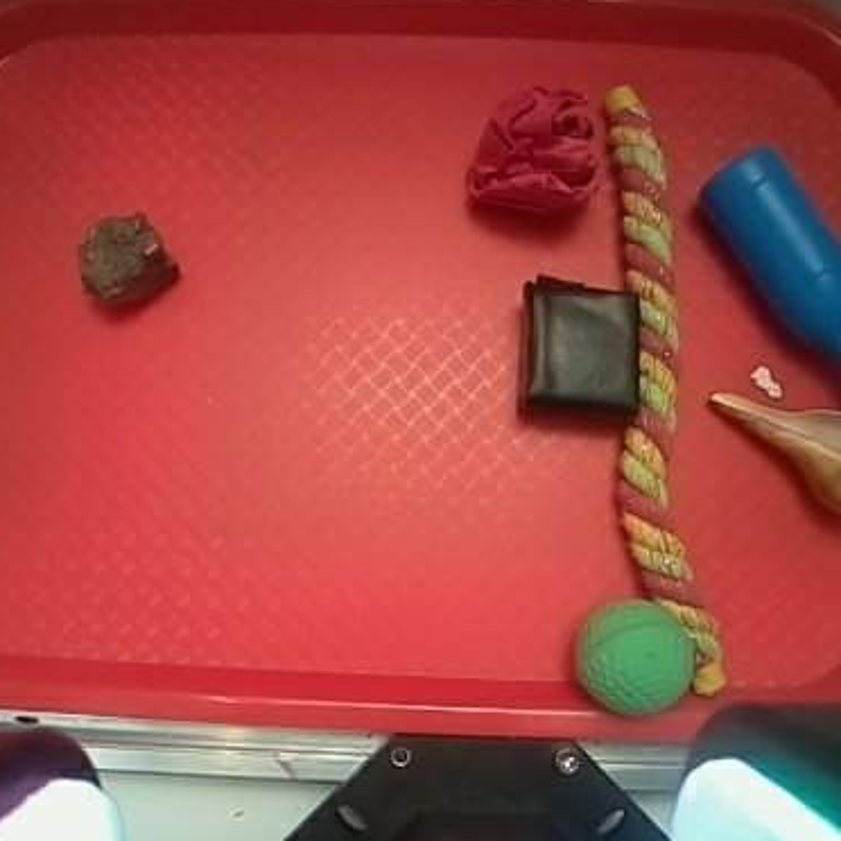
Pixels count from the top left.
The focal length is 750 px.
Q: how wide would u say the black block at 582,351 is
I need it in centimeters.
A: I'd say 4 cm.
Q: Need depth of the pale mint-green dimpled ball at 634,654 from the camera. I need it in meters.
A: Roughly 0.26 m.
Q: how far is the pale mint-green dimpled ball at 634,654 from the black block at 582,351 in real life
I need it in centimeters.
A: I'd say 11 cm.
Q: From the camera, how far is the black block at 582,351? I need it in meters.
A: Maybe 0.28 m.
